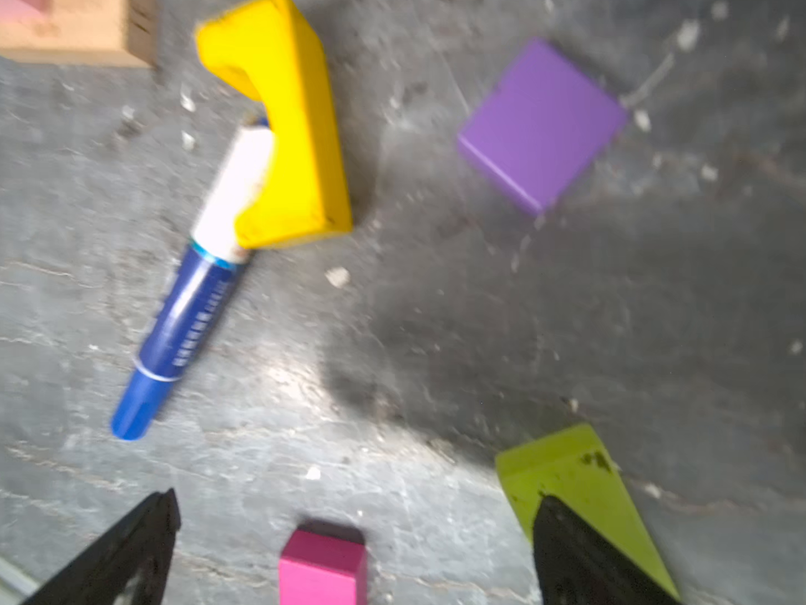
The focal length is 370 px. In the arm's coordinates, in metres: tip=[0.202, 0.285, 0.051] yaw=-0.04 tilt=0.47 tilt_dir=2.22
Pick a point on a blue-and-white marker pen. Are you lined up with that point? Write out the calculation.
Blue-and-white marker pen: at (184, 321)
Spot straight below the gripper: (387, 437)
Error right in the image: about -0.070 m
Error up in the image: about 0.038 m
Image right, in the arm's axes = (cos(yaw), sin(yaw)) = (cos(-0.04), sin(-0.04)) = (0.999, -0.040)
Image up, in the arm's axes = (-sin(yaw), cos(yaw)) = (0.040, 0.999)
Move = error right * image right + error up * image up = -0.070 * (0.999, -0.040) + 0.038 * (0.040, 0.999) = (-0.068, 0.041) m
Goal = tip + move = (0.202, 0.285) + (-0.068, 0.041) = (0.134, 0.326) m
Length of the move = sqrt((-0.068)^2 + 0.041^2) = 0.079 m
Lined up (within 0.02 m)? 0.079 >= 0.02, so no
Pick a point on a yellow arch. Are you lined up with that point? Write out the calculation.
Yellow arch: at (284, 121)
Spot straight below the gripper: (387, 437)
Error right in the image: about -0.022 m
Error up in the image: about 0.093 m
Image right, in the arm's axes = (cos(yaw), sin(yaw)) = (cos(-0.04), sin(-0.04)) = (0.999, -0.040)
Image up, in the arm's axes = (-sin(yaw), cos(yaw)) = (0.040, 0.999)
Move = error right * image right + error up * image up = -0.022 * (0.999, -0.040) + 0.093 * (0.040, 0.999) = (-0.018, 0.094) m
Goal = tip + move = (0.202, 0.285) + (-0.018, 0.094) = (0.184, 0.379) m
Length of the move = sqrt((-0.018)^2 + 0.094^2) = 0.096 m
Lined up (within 0.02 m)? 0.096 >= 0.02, so no
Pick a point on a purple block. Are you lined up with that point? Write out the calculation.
Purple block: at (542, 124)
Spot straight below the gripper: (387, 437)
Error right in the image: about 0.042 m
Error up in the image: about 0.091 m
Image right, in the arm's axes = (cos(yaw), sin(yaw)) = (cos(-0.04), sin(-0.04)) = (0.999, -0.040)
Image up, in the arm's axes = (-sin(yaw), cos(yaw)) = (0.040, 0.999)
Move = error right * image right + error up * image up = 0.042 * (0.999, -0.040) + 0.091 * (0.040, 0.999) = (0.046, 0.089) m
Goal = tip + move = (0.202, 0.285) + (0.046, 0.089) = (0.248, 0.374) m
Length of the move = sqrt(0.046^2 + 0.089^2) = 0.100 m
Lined up (within 0.02 m)? 0.100 >= 0.02, so no
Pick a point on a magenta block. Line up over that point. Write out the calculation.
Magenta block: at (323, 576)
Spot straight below the gripper: (387, 437)
Error right in the image: about -0.019 m
Error up in the image: about -0.044 m
Image right, in the arm's axes = (cos(yaw), sin(yaw)) = (cos(-0.04), sin(-0.04)) = (0.999, -0.040)
Image up, in the arm's axes = (-sin(yaw), cos(yaw)) = (0.040, 0.999)
Move = error right * image right + error up * image up = -0.019 * (0.999, -0.040) + (-0.044) * (0.040, 0.999) = (-0.021, -0.043) m
Goal = tip + move = (0.202, 0.285) + (-0.021, -0.043) = (0.181, 0.242) m
Length of the move = sqrt((-0.021)^2 + (-0.043)^2) = 0.048 m
Lined up already (within 0.02 m)? 0.048 >= 0.02, so no
